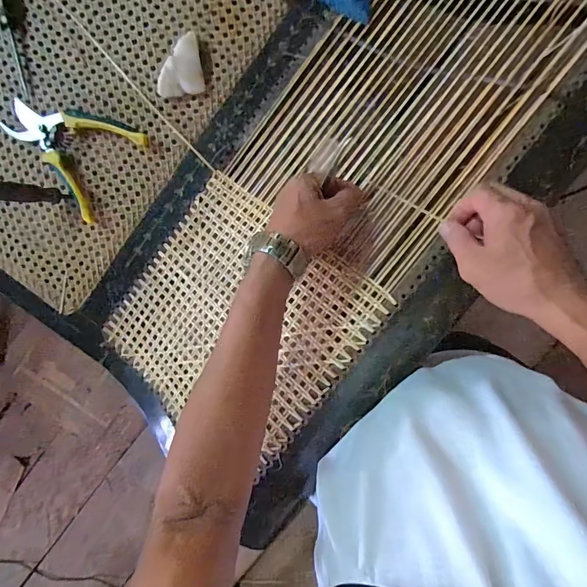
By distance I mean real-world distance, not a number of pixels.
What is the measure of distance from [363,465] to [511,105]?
1.253 ft

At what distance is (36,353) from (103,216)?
116.1cm

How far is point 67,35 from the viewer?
48.7 centimetres

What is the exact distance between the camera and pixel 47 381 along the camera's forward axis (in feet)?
4.564

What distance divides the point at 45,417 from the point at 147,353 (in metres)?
1.238

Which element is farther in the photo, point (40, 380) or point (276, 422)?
point (40, 380)

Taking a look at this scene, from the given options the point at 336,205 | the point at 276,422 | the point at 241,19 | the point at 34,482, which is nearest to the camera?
the point at 336,205

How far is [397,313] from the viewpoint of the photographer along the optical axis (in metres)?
0.406

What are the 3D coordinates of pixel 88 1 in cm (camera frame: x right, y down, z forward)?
(-26.5, -37.7, 48.0)

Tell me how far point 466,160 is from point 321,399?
29.6 centimetres

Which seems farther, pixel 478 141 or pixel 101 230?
pixel 101 230

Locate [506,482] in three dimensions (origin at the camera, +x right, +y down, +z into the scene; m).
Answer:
(0.134, 0.119, 0.246)

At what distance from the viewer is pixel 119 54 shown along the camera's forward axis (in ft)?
1.608

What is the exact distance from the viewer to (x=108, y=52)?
0.490 m

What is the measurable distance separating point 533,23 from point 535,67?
2.29 inches

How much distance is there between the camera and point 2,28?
0.484 meters

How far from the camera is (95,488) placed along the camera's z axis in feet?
4.884

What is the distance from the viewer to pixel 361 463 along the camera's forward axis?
0.351m

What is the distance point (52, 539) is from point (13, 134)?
1685 millimetres

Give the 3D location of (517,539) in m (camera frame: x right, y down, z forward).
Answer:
(0.122, 0.134, 0.214)

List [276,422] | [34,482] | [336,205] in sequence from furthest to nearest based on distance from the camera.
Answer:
[34,482] > [276,422] > [336,205]

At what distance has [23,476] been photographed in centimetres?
151.6

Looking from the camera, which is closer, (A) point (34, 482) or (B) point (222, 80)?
(B) point (222, 80)
